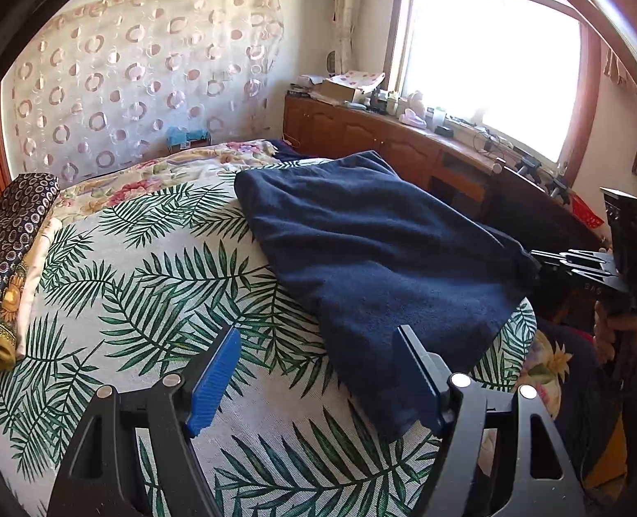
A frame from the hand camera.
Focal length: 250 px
Prompt: If I'm looking through this camera, how far away is the spot at (460,126)? Reply in plain English.
Response: Maybe 1213mm.

Prompt: distance camera the spot at (516,268)
Reply in plain English.
Response: It's roughly 208mm from the lens.

Prompt: Is the spot at (261,421) more distant from the camera than 66mm? Yes or no?
Response: Yes

Prompt: From this vantage point, how far off is the spot at (218,315)? Reply in plain English.
Response: It's 186mm away.

Prompt: Depth to the spot at (495,356), please. Reply in plain English.
Response: Around 182mm.

Prompt: Find the depth of the spot at (319,150). Reply in plain English.
Response: Roughly 1791mm.

Prompt: From this vantage point, how far off is the spot at (228,395)? Reply in plain English.
Response: Estimated at 140mm.

